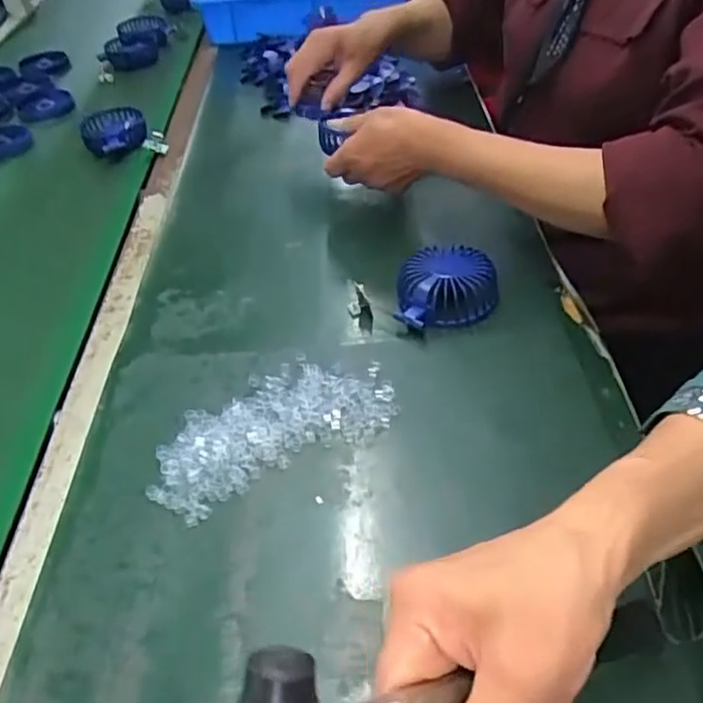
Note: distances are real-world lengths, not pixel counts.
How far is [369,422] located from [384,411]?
1.6cm

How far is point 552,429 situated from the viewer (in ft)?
1.540

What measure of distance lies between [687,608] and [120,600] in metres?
0.335

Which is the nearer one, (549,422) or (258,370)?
(549,422)

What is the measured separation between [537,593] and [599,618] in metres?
0.025

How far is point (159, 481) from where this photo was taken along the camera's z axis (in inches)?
17.77

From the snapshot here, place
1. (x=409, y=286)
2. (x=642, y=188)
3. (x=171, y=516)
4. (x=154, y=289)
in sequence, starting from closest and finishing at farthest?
(x=171, y=516) → (x=642, y=188) → (x=409, y=286) → (x=154, y=289)

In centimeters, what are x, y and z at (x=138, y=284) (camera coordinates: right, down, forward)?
(-21.4, -6.7, 64.3)

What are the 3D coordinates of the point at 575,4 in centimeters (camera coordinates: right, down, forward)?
(21.4, -33.1, 61.4)

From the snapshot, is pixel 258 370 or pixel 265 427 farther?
pixel 258 370

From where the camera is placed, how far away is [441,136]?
56.2 centimetres

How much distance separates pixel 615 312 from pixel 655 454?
0.427m

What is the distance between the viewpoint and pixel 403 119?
1.915 feet

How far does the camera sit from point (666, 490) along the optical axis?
28.4cm

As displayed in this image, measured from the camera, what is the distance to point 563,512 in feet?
0.876

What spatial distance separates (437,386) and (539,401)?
0.254 feet

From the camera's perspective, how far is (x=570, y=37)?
61.6 cm

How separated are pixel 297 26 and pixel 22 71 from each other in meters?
0.459

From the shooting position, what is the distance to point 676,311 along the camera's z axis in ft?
2.271

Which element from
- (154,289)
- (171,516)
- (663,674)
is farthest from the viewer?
(154,289)

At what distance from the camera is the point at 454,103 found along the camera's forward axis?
0.929m

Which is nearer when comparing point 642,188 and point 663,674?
point 663,674

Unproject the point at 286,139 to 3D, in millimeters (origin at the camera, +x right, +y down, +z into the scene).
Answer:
(-85, -278, 842)
